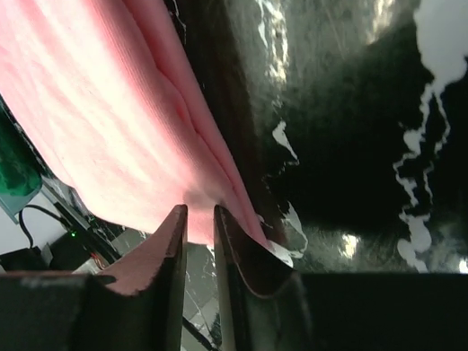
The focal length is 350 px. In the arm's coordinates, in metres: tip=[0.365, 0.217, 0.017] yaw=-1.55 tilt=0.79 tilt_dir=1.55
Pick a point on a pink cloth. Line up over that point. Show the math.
Pink cloth: pixel (69, 28)
Spot straight below the gripper: (199, 212)
Offset right in the picture ≈ -0.047 m
Offset up in the picture ≈ 0.070 m
Picture right, in the arm's axes = (cos(yaw), sin(yaw)) = (cos(-1.55), sin(-1.55)) = (0.021, -1.000)
Picture up, in the arm's axes = (-sin(yaw), cos(yaw)) = (1.000, 0.021)
Move = offset right × picture right + offset up × picture up = -0.047 × (0.021, -1.000) + 0.070 × (1.000, 0.021) = (0.069, 0.048) m
New position = tip + move = (0.365, 0.217) + (0.069, 0.048) = (0.434, 0.265) m
Distance to move = √(0.069² + 0.048²) = 0.084 m
Lined up to begin with (within 0.02 m)? 0.084 ≥ 0.02, so no
